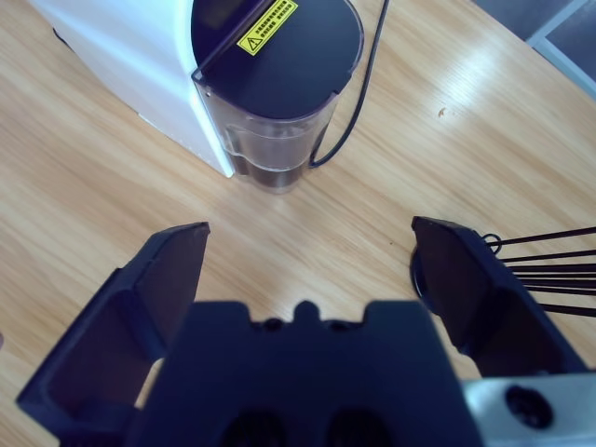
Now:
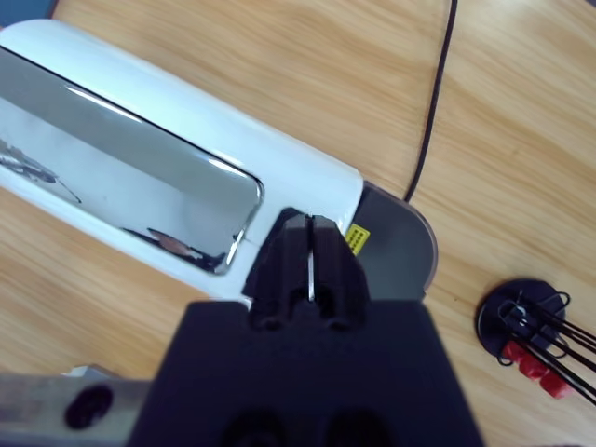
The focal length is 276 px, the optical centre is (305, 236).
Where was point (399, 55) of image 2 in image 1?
hidden
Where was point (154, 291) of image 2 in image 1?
[41, 192]
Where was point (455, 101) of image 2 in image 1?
[389, 61]
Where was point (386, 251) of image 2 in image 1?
[310, 27]
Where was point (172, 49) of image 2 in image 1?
out of view
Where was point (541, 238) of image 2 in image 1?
[468, 191]
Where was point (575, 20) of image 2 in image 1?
[484, 25]
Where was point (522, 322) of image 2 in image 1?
hidden
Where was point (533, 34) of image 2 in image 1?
[450, 28]
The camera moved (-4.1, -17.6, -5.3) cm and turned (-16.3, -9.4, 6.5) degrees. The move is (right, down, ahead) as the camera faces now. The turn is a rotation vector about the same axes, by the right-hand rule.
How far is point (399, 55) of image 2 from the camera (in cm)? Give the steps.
Match in image 1: hidden, so can't triangulate
Depth ≈ 30.5 cm
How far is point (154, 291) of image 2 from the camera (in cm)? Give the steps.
Match in image 1: (41, 192)
Lens distortion: small
Without the rotation = (41, 192) rotated by (16.3, 9.4, -6.5) degrees = (95, 144)
Shift in y = 144 − 291 = -147 px
Pixels from centre = 144 − 236 = -92 px
Depth = (focal length × move down − pixels from centre × move ahead) ÷ shift = (276 × (-17.6) − (-92) × (-5.3)) ÷ (-147) = (-4857.6 − 487.6) ÷ (-147) = -5345.2 ÷ (-147) = 36.4 cm
